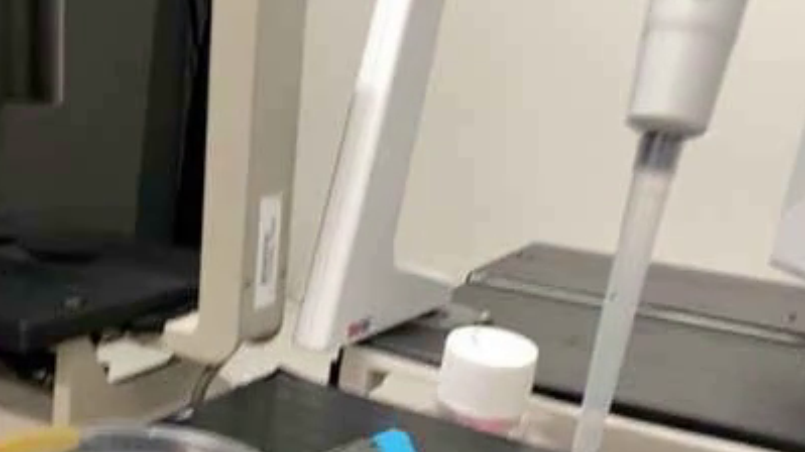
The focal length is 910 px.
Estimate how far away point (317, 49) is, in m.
1.259
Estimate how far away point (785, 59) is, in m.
1.050
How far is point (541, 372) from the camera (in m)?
0.474
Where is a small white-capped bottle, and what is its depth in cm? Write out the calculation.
Pixel: (489, 376)
Edge pixels: (440, 366), (530, 388)
Apparent span = √((530 - 440)² + (388 - 366)²) = 93 px
Real span ≈ 3.9 cm
Distance from the camera = focal length × real span / apparent span = 910 × 3.9 / 93 = 38.2 cm
